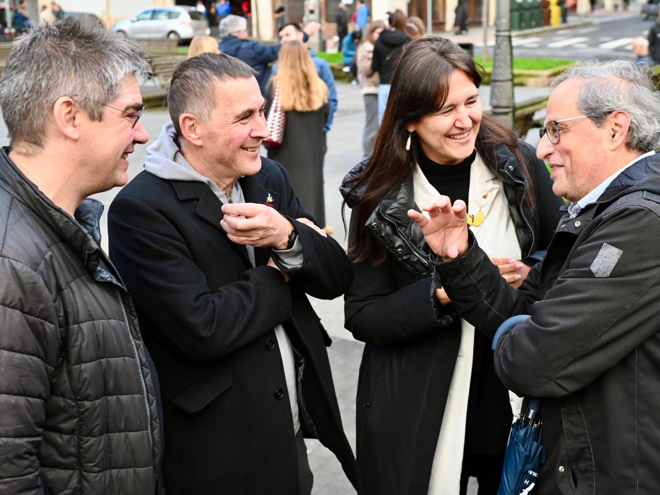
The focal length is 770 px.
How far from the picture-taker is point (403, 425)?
105 inches

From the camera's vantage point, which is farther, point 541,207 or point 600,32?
point 600,32

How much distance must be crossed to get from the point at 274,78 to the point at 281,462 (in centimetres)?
525

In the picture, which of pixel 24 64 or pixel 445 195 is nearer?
pixel 24 64

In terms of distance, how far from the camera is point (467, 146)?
108 inches

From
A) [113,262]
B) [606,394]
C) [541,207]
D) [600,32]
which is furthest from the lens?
[600,32]

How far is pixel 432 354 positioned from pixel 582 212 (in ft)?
2.41

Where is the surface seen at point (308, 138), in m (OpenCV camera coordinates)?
(-0.20, -1.04, 7.38)

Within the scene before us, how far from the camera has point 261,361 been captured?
2531 mm

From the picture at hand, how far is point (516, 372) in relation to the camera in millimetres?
2148

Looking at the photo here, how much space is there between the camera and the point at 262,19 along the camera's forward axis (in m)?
35.0

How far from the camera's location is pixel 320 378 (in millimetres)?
2656

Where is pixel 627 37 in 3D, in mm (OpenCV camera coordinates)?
(12474, -8787, 32084)

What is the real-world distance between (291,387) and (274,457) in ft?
0.79

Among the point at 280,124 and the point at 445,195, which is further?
the point at 280,124

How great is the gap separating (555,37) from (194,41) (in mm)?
28328

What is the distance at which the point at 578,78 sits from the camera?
2349 millimetres

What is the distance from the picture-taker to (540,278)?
2385mm

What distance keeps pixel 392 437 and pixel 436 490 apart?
9.4 inches

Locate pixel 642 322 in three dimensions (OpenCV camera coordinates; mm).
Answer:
(798, 190, 1955)

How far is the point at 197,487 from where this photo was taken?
252 cm

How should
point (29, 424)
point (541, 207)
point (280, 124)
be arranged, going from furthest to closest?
point (280, 124)
point (541, 207)
point (29, 424)

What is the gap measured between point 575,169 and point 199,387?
4.43ft
